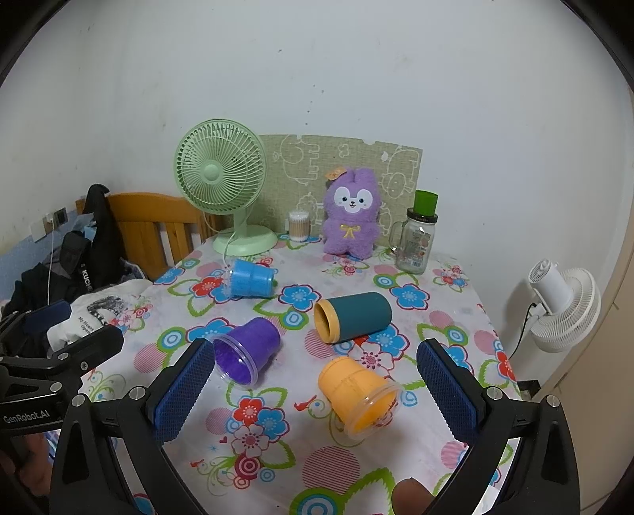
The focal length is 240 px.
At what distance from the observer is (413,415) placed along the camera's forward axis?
0.242 m

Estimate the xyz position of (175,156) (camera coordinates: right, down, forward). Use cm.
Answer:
(-30.9, -25.5, 43.2)

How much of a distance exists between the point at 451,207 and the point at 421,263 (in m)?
0.218

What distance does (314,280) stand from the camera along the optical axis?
1.634ft

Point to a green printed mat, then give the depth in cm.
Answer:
(340,166), 58.8 cm

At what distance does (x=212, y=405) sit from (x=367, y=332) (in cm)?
23.9

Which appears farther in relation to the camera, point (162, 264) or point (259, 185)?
point (162, 264)

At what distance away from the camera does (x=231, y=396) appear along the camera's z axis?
0.852 feet

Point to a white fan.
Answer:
[562, 300]

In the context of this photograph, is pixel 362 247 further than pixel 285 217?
No

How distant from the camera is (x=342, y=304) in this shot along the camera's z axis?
343mm

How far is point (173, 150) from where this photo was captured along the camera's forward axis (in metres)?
0.634

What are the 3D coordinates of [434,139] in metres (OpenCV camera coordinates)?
(0.305, -0.337, 0.502)

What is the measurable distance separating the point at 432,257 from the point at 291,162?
462mm

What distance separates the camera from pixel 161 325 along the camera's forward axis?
1.150 feet

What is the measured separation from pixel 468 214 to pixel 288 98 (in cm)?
58.0

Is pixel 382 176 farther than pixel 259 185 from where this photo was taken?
Yes

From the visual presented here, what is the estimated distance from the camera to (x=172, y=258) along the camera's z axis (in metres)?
0.823

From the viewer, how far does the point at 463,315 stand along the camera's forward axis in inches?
16.15
